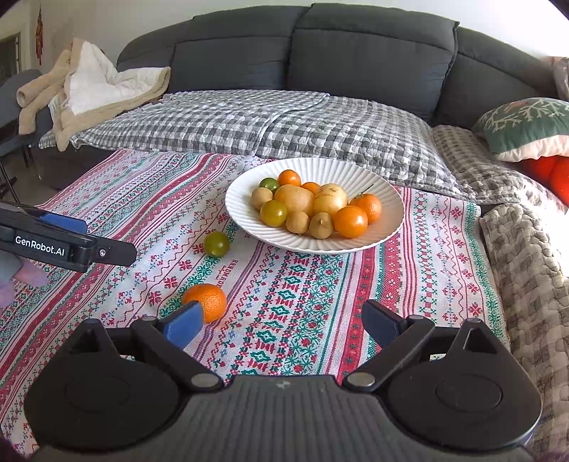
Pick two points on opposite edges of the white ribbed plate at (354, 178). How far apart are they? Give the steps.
Real size ~ 20.5 cm
Edge pixels: (225, 201), (404, 209)
Apparent size = sqrt((404 - 225)**2 + (209 - 201)**2) = 179 px
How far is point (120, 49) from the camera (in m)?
1.108
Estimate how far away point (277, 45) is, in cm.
81.6
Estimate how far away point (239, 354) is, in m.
0.194
